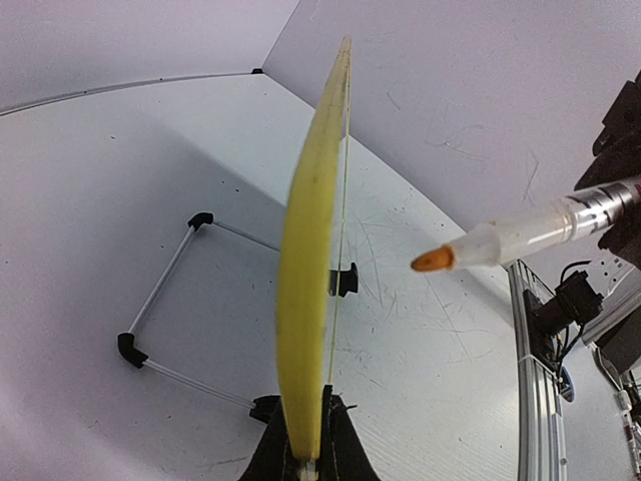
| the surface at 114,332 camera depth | 20.1 cm |
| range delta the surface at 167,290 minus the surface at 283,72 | -48.4 cm |
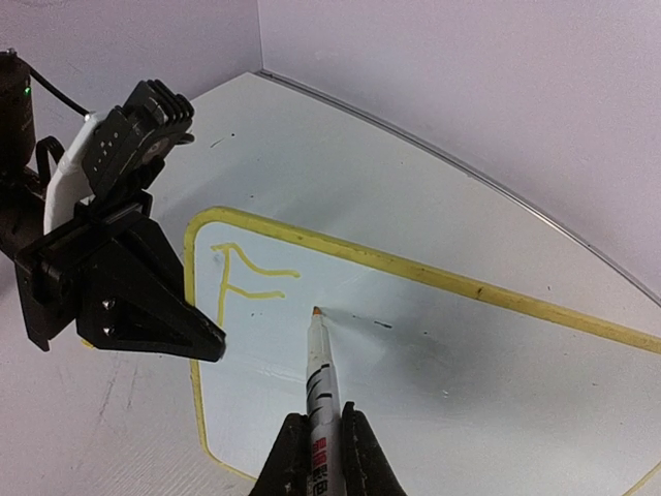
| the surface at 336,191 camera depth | 44.8 cm |
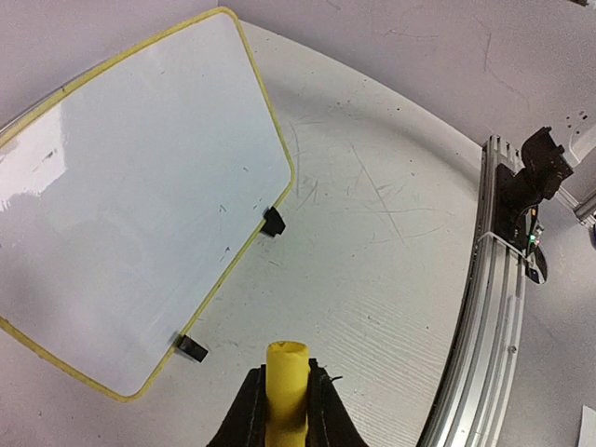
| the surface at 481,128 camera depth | 58.8 cm |
